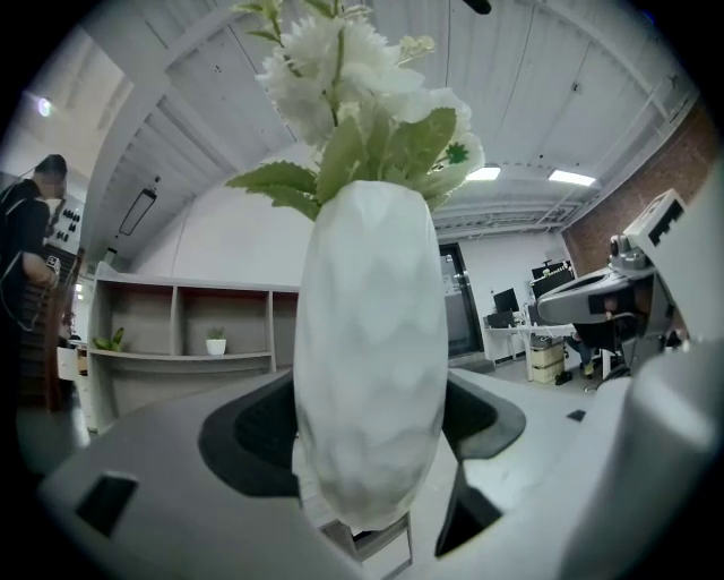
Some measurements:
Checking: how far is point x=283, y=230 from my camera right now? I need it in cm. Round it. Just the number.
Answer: 102
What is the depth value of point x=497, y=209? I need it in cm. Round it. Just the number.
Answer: 236
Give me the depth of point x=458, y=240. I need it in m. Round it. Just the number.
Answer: 3.37
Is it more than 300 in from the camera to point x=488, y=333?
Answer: No
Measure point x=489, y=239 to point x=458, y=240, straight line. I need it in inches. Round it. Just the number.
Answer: 29
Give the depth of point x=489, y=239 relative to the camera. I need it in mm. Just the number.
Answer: 3247
